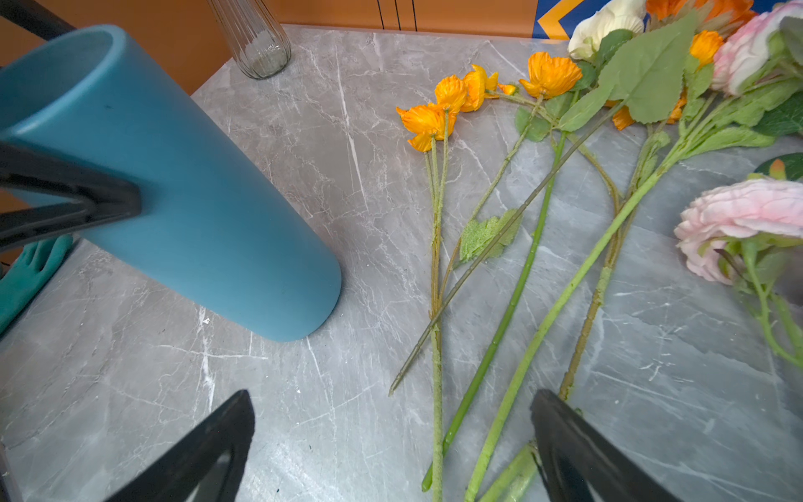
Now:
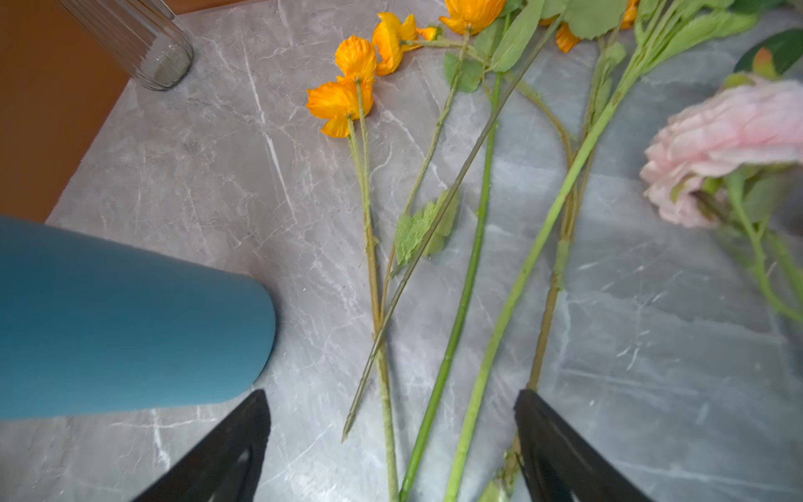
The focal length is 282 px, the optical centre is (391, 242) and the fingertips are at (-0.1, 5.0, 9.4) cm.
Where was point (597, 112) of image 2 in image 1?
[643, 178]
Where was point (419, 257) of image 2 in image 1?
[482, 258]
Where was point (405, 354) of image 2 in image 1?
[454, 334]
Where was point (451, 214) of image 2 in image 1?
[513, 230]
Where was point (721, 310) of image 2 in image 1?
[730, 349]
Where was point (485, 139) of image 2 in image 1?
[549, 180]
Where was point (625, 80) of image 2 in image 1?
[668, 159]
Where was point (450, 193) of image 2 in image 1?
[516, 213]
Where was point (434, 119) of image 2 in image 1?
[502, 155]
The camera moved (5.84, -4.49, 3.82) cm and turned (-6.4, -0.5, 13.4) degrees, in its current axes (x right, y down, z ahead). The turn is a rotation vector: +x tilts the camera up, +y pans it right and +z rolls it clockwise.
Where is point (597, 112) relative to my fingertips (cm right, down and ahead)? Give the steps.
Same point in image 1: (643, 178)
Lens distortion: small
Without the rotation = (643, 178) rotated by (6.4, 0.5, -13.4) degrees = (632, 83)
Disparity in x = 632 - 597 = 35 px
Pixels from centre = 632 - 391 = 241 px
Depth = (focal length * move right - pixels from centre * move ahead) / disparity = (282 * 5.84 - 241 * 3.82) / 35 = (1646.88 - 920.62) / 35 = 726.26 / 35 = 20.8 cm
Right of the camera ≈ 15.2 cm
Down from the camera ≈ -9.0 cm
Offset = (right, down, depth) - fingertips = (15.2, -9.0, 20.8) - (-0.1, 5.0, 9.4) = (15.3, -14.0, 11.4) cm
Between the fingers? no
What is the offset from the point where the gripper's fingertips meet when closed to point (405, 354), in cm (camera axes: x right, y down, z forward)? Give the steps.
Same point in image 1: (454, 334)
Lens distortion: small
Without the rotation = (454, 334) rotated by (6.4, 0.5, -13.4) degrees = (470, 284)
Disparity in y = 284 - 354 = -70 px
Pixels from centre = 284 - 242 = 42 px
Depth = (focal length * move down - pixels from centre * move ahead) / disparity = (282 * (-4.49) - 42 * 3.82) / (-70) = (-1266.18 - 160.44) / (-70) = -1426.62 / (-70) = 20.4 cm
Right of the camera ≈ 1.0 cm
Down from the camera ≈ 7.6 cm
Offset = (right, down, depth) - fingertips = (1.0, 7.6, 20.4) - (-0.1, 5.0, 9.4) = (1.1, 2.6, 11.0) cm
Between the fingers? no
